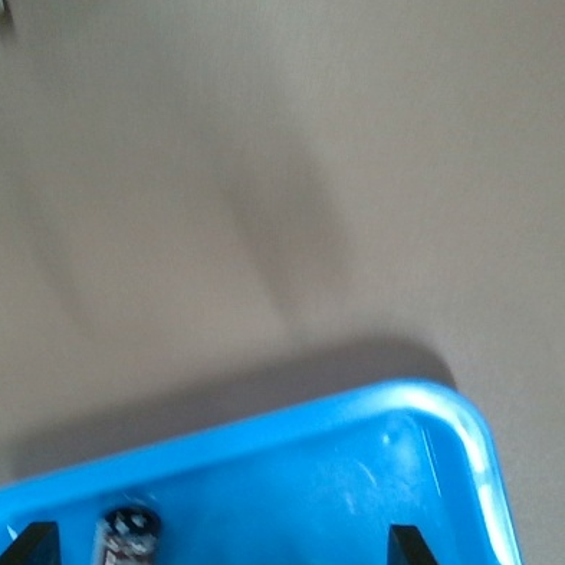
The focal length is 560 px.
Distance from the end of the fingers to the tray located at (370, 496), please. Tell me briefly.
Around 0.120m to the tray located at (370, 496).

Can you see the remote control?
no

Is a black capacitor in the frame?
yes

